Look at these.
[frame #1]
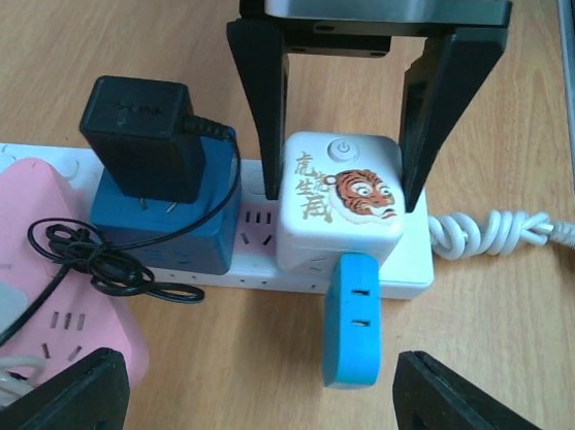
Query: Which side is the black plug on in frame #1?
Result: left
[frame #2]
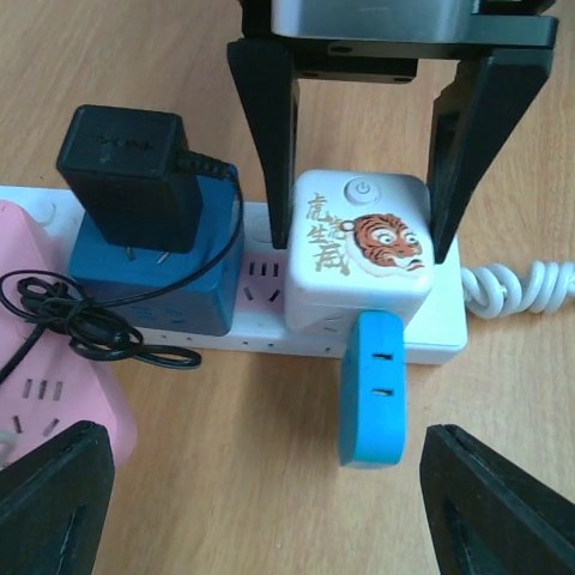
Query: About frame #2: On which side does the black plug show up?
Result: left
